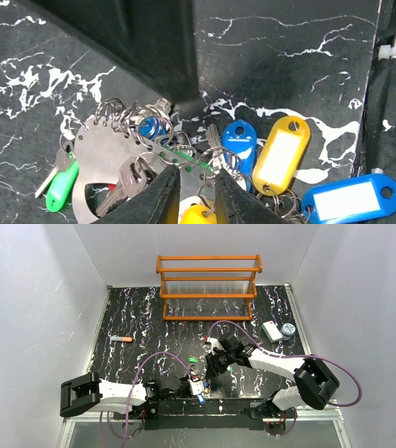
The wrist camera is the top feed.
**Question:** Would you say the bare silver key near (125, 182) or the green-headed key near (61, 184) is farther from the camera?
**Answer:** green-headed key

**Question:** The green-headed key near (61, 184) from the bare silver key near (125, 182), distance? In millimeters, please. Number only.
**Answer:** 65

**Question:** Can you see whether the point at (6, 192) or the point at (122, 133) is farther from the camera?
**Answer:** point at (6, 192)

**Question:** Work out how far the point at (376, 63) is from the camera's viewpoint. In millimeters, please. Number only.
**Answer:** 175

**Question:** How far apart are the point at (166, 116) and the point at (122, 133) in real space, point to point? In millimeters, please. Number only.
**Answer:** 31

